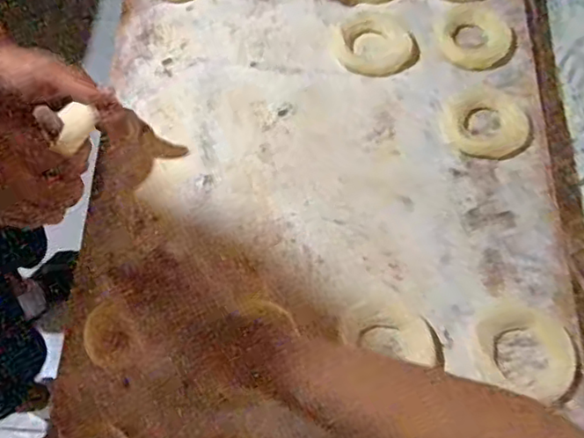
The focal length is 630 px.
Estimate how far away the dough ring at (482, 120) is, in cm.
60.0
